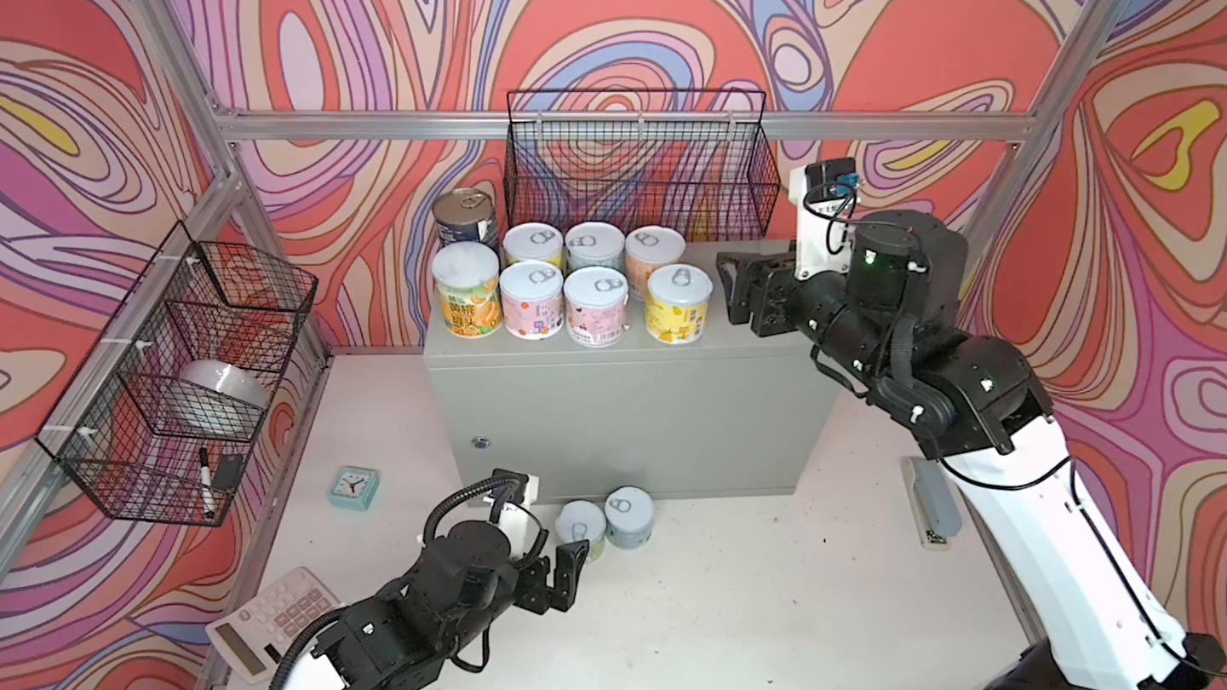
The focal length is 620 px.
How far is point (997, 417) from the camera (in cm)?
40.9
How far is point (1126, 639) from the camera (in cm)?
39.8
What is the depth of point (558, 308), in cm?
73.9
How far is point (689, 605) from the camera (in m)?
0.91
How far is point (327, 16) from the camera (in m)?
0.83
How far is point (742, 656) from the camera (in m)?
0.87
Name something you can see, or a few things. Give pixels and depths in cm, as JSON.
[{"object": "teal can", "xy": [587, 243], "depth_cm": 78.7}, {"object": "pink can fruit print", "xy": [596, 294], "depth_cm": 73.0}, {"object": "yellow green can plastic lid", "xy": [467, 272], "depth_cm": 70.6}, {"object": "dark blue tin can", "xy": [463, 213], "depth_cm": 75.0}, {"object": "pink can", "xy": [532, 290], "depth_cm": 73.0}, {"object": "yellow can pull tab", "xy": [530, 240], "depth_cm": 79.0}]
